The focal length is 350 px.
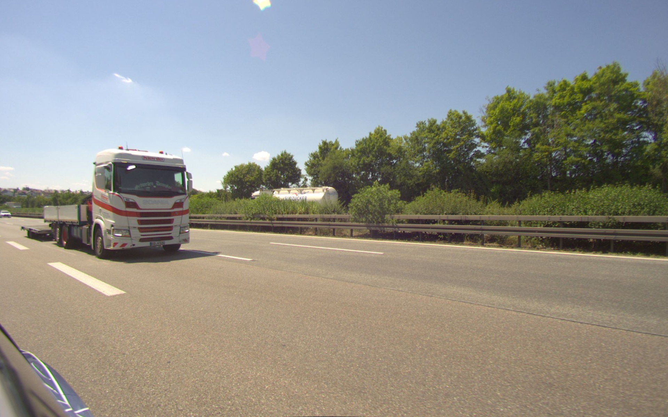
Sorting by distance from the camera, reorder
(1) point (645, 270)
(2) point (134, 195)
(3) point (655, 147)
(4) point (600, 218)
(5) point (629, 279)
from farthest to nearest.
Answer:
(3) point (655, 147) → (2) point (134, 195) → (4) point (600, 218) → (1) point (645, 270) → (5) point (629, 279)

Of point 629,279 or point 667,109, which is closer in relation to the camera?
point 629,279

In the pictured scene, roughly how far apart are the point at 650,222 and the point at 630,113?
27.8 m

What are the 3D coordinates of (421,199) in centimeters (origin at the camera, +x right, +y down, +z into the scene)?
(478, -37, 1783)

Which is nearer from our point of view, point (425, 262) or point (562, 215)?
point (425, 262)

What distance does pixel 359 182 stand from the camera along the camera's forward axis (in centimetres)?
4789

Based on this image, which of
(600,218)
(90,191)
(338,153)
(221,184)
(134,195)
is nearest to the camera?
(600,218)

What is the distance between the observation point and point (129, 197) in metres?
12.6

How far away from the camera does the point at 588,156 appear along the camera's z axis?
32.3 meters

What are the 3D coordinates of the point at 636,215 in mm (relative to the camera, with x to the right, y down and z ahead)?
(9457, 261, 10664)

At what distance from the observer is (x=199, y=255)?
462 inches

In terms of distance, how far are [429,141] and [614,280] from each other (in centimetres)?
3535

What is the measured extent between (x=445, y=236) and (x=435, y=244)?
137 centimetres

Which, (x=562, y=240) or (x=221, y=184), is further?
(x=221, y=184)

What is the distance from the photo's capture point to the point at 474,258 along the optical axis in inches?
395

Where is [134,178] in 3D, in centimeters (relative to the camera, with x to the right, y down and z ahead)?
(-823, -119, 1472)

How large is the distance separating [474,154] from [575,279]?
33.5 metres

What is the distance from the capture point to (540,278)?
7116 millimetres

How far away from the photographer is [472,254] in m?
11.0

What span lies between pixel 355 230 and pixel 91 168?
1127 centimetres

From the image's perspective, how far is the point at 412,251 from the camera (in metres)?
12.2

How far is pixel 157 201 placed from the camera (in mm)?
13368

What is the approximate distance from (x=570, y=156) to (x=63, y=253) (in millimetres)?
38363
